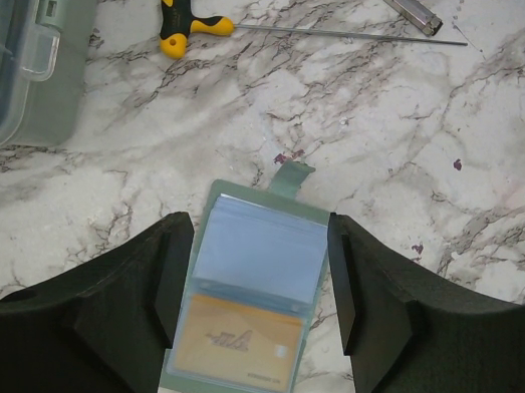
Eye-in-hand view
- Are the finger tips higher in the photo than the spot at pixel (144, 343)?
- Yes.
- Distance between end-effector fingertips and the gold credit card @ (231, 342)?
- Approximately 177 mm.
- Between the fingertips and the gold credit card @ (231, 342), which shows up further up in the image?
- The fingertips.
